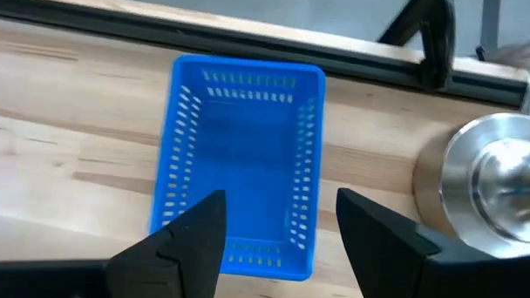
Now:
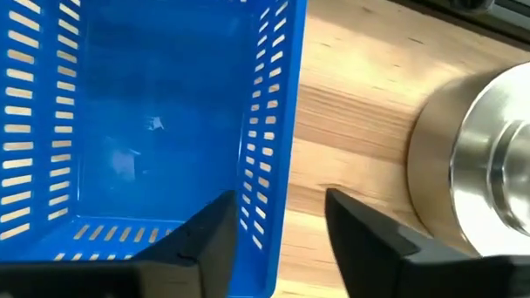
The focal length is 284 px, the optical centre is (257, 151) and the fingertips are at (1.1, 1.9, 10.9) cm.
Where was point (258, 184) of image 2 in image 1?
[301, 209]
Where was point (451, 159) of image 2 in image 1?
[440, 187]
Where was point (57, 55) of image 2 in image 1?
[188, 138]
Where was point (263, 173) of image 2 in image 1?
[304, 202]
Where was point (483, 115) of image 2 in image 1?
[458, 154]
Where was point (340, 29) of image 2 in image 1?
[353, 108]
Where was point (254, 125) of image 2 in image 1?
[297, 175]
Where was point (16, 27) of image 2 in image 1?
[178, 126]
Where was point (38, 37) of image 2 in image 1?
[184, 129]
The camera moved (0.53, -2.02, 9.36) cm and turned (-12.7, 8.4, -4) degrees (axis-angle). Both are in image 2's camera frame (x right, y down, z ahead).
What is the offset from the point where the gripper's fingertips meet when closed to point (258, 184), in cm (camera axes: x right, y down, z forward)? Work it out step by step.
Match in image 1: (301, 209)
Lens distortion: small
Without the rotation = (301, 209) rotated by (12.7, -8.4, 4) degrees = (257, 146)
Parallax in y = 146 - 184 = -38 px
Pixels from centre = 146 - 151 = -5 px
Depth = (focal length · move down - pixels from centre · move ahead) / parallax = (284 · (-2.02) - (-5) · 9.36) / (-38) = (-573.68 - (-46.8)) / (-38) = -526.88 / (-38) = 13.9 cm
Right of the camera = (x - centre x) · depth / focal length = (258 - 257) · 13.9 / 284 = 0.0 cm
Down from the camera = (y - centre y) · depth / focal length = (184 - 151) · 13.9 / 284 = 1.6 cm
From the fingertips = (right, down, depth) - fingertips = (0.0, 1.6, 13.9) - (1.1, 1.9, 10.9) = (-1.1, -0.3, 3.0) cm
Between the fingers? no
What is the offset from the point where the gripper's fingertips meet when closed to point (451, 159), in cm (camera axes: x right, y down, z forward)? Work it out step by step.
Match in image 1: (440, 187)
Lens distortion: small
Without the rotation = (440, 187) rotated by (12.7, -8.4, 4) degrees = (384, 134)
Parallax in x = 384 - 451 = -67 px
Pixels from centre = 384 - 257 = 127 px
Depth = (focal length · move right - pixels from centre · move ahead) / parallax = (284 · 0.53 - 127 · 9.36) / (-67) = (150.52 - 1188.72) / (-67) = -1038.2 / (-67) = 15.5 cm
Right of the camera = (x - centre x) · depth / focal length = (451 - 257) · 15.5 / 284 = 10.6 cm
Down from the camera = (y - centre y) · depth / focal length = (159 - 151) · 15.5 / 284 = 0.4 cm
From the fingertips = (right, down, depth) - fingertips = (10.6, 0.4, 15.5) - (1.1, 1.9, 10.9) = (9.5, -1.5, 4.6) cm
Between the fingers? no
